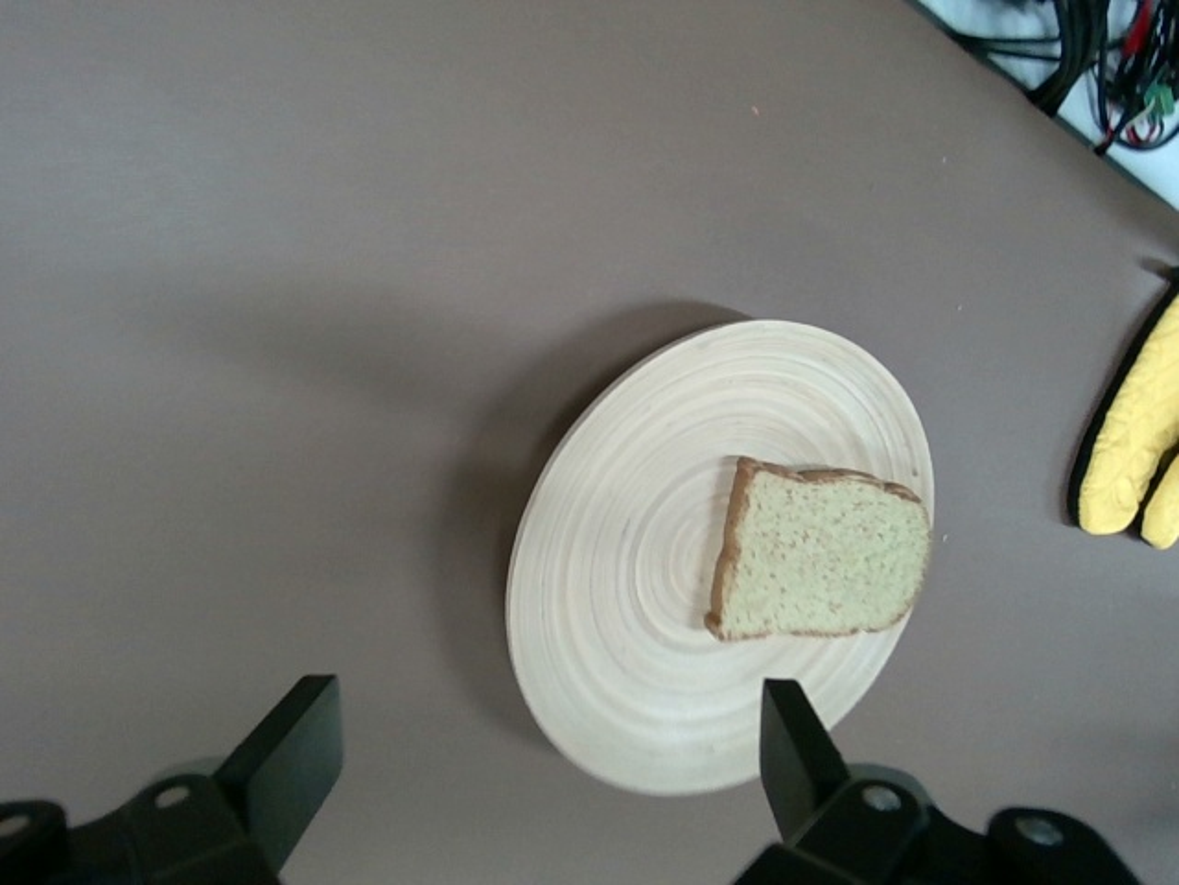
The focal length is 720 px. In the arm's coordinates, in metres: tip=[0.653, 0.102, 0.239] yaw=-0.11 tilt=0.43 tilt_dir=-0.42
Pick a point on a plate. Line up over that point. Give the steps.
Plate: pixel (649, 701)
Going straight down, the gripper lands at: (395, 482)
Error right in the picture ≈ 0.145 m
Error up in the picture ≈ -0.162 m
Picture right, in the arm's axes = (cos(yaw), sin(yaw)) = (cos(-0.11), sin(-0.11)) = (0.994, -0.110)
Picture up, in the arm's axes = (-sin(yaw), cos(yaw)) = (0.110, 0.994)
Move = error right * picture right + error up * picture up = 0.145 * (0.994, -0.110) + (-0.162) * (0.110, 0.994) = (0.126, -0.177) m
Goal = tip + move = (0.653, 0.102) + (0.126, -0.177) = (0.779, -0.075) m
Length of the move = sqrt(0.126^2 + (-0.177)^2) = 0.217 m
Lined up to begin with (within 0.02 m)? 0.217 >= 0.02, so no
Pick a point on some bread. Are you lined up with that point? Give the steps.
Bread: pixel (824, 554)
Going straight down, the gripper lands at: (395, 482)
Error right in the picture ≈ 0.262 m
Error up in the picture ≈ -0.073 m
Picture right, in the arm's axes = (cos(yaw), sin(yaw)) = (cos(-0.11), sin(-0.11)) = (0.994, -0.110)
Picture up, in the arm's axes = (-sin(yaw), cos(yaw)) = (0.110, 0.994)
Move = error right * picture right + error up * picture up = 0.262 * (0.994, -0.110) + (-0.073) * (0.110, 0.994) = (0.252, -0.101) m
Goal = tip + move = (0.653, 0.102) + (0.252, -0.101) = (0.905, 0.001) m
Length of the move = sqrt(0.252^2 + (-0.101)^2) = 0.271 m
Lined up (within 0.02 m)? 0.271 >= 0.02, so no
